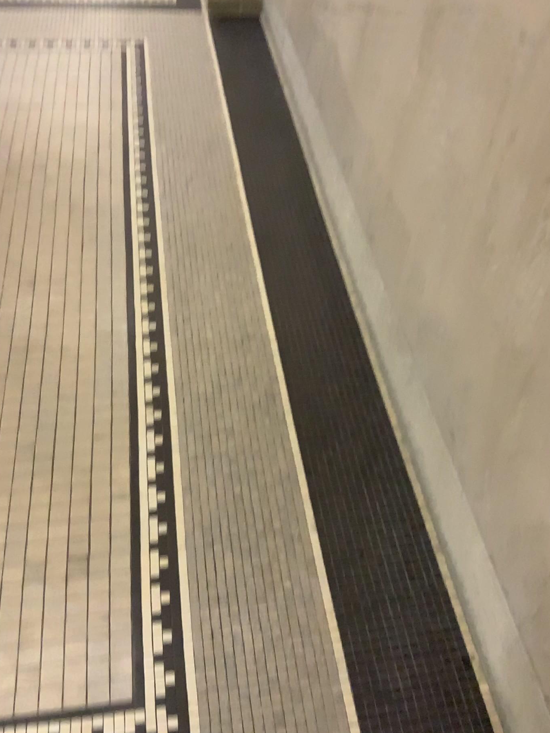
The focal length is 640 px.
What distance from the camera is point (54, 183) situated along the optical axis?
7.44 feet

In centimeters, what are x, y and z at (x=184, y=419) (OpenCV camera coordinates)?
(-24, 14, 167)

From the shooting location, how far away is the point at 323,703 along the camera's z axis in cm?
127

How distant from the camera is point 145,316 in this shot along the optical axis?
1896mm

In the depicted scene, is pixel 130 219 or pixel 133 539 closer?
pixel 133 539

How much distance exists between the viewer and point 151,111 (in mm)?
2617

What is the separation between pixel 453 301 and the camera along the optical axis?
130cm

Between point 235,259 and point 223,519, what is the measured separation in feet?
3.00

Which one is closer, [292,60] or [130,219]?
[130,219]

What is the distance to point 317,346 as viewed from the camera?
1.87m

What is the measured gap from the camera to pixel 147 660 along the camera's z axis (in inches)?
50.8

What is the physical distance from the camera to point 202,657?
1.30 m

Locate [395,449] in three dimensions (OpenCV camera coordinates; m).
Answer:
(0.31, 0.22, 1.67)

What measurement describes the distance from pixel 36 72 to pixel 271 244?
57.3 inches

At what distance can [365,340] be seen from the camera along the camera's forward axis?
6.22ft

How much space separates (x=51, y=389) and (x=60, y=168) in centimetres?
102

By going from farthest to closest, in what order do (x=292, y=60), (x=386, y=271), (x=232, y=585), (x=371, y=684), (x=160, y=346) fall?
1. (x=292, y=60)
2. (x=160, y=346)
3. (x=386, y=271)
4. (x=232, y=585)
5. (x=371, y=684)

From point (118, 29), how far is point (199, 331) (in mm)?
1977

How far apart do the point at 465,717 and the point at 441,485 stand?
1.52ft

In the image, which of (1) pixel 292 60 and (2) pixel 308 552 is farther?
(1) pixel 292 60

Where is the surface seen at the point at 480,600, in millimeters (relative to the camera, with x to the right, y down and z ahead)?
(414, 472, 1296)

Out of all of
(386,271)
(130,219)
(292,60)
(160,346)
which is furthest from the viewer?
(292,60)

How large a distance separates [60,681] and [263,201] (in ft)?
5.35
